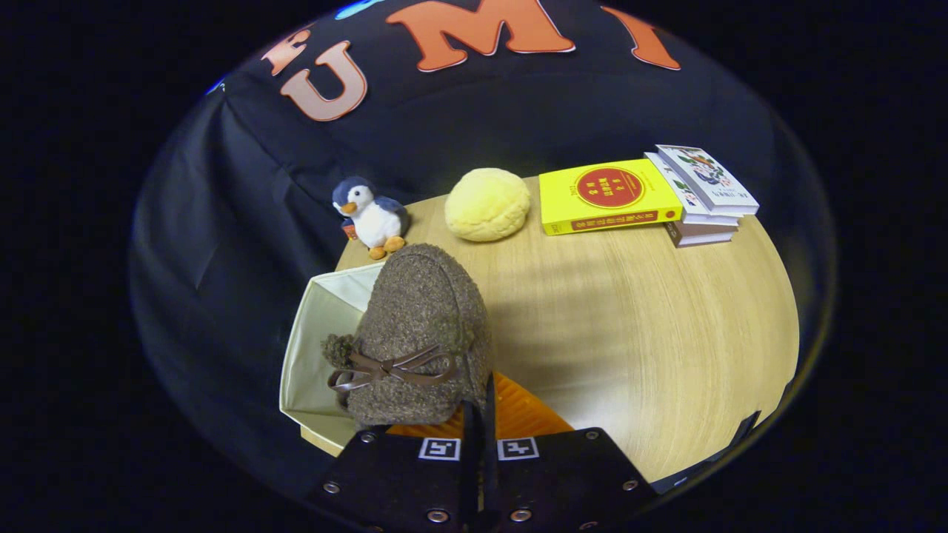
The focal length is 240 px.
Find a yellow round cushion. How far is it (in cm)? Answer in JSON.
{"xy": [489, 198], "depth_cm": 40.5}
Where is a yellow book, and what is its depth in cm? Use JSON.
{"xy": [610, 195], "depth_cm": 38.9}
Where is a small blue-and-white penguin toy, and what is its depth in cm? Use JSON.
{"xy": [373, 213], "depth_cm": 51.4}
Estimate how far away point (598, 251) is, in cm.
39.7
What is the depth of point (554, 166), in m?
0.572
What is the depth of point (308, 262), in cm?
82.9
